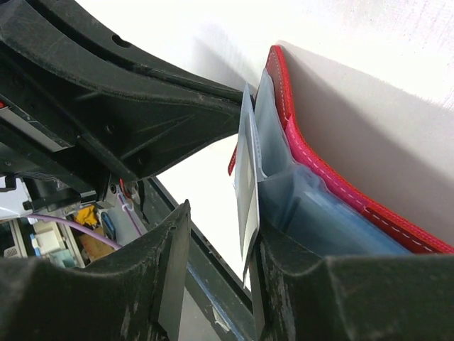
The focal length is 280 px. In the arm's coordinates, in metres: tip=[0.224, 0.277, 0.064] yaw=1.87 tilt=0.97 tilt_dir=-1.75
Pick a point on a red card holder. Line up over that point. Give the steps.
Red card holder: at (418, 241)
Going straight down, the gripper lands at: (281, 180)
Error right in the image ≈ 0.086 m
Error up in the image ≈ 0.031 m (as if seen from straight overhead; perspective puts the point's pixel below the landing spot)
Image right, in the arm's axes = (cos(yaw), sin(yaw)) = (cos(1.87), sin(1.87)) = (-0.295, 0.956)
Image up, in the arm's axes = (-sin(yaw), cos(yaw)) = (-0.956, -0.295)
Move = error right × image right + error up × image up = 0.086 × (-0.295, 0.956) + 0.031 × (-0.956, -0.295) = (-0.055, 0.073) m
Goal = tip + move = (0.224, 0.277) + (-0.055, 0.073) = (0.169, 0.350) m
Length of the move = √((-0.055)² + 0.073²) = 0.091 m
Lined up before moving (within 0.02 m)? 0.091 ≥ 0.02, so no
